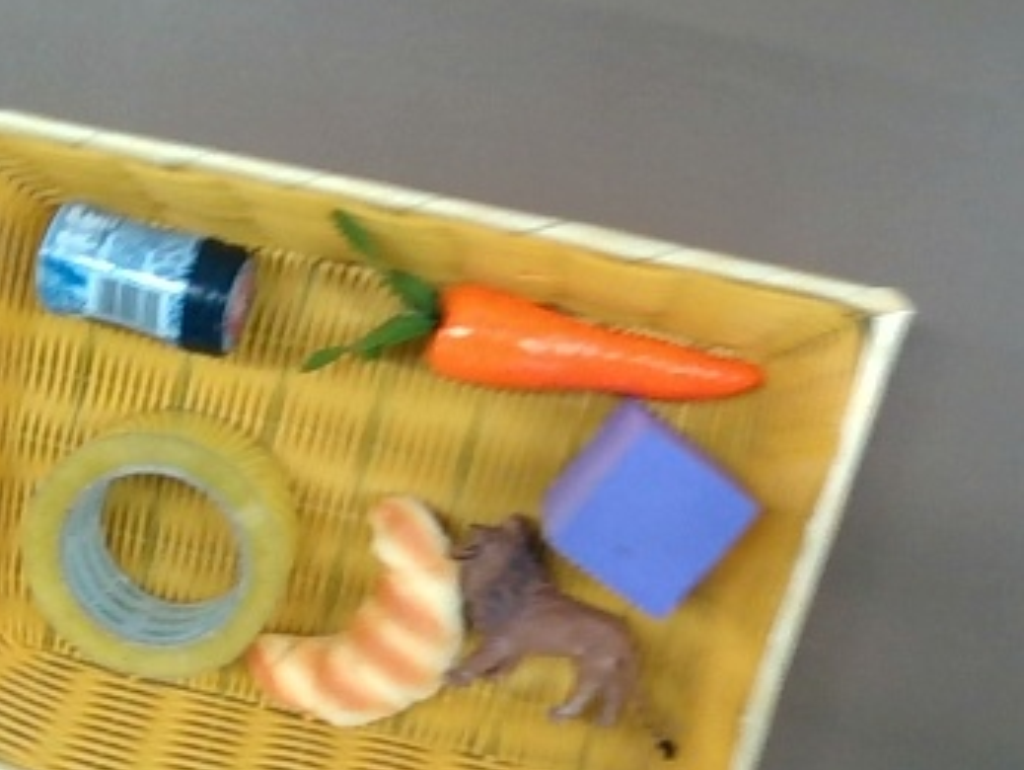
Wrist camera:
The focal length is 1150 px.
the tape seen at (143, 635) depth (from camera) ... 0.506m
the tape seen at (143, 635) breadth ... 0.115m
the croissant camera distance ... 0.515m
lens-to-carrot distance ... 0.471m
